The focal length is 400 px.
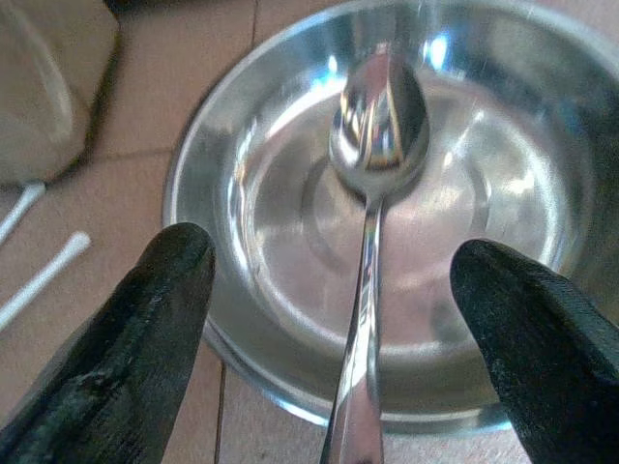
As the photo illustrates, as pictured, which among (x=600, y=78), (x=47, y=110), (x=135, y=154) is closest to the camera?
(x=600, y=78)

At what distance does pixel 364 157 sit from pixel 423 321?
0.063 meters

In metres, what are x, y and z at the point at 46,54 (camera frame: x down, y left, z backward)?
(-0.076, 0.111, -0.165)

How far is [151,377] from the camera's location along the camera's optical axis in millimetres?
63

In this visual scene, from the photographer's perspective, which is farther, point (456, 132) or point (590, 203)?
point (456, 132)

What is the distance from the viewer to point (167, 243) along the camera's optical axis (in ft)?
0.292

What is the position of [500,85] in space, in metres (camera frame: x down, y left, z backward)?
(-0.060, -0.078, -0.157)

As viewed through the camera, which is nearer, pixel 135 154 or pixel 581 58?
pixel 581 58

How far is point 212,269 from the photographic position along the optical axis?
3.83 inches

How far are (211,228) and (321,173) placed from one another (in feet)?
0.168

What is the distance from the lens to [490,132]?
0.155 meters

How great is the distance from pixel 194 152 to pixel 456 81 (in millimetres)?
113

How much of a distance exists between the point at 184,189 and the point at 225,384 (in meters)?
0.073

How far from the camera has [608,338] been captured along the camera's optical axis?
0.061m

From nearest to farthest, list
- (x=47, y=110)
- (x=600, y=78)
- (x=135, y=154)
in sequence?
(x=600, y=78)
(x=47, y=110)
(x=135, y=154)

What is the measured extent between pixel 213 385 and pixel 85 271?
0.084 meters

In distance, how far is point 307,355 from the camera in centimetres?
13.4

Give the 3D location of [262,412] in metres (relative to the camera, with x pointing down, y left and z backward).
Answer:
(0.063, 0.016, -0.136)

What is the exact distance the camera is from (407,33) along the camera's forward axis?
0.163m

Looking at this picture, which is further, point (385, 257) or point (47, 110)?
point (47, 110)

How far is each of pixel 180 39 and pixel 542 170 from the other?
0.199 m

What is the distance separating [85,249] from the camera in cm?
18.1

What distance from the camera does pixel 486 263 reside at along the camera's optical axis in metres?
0.087
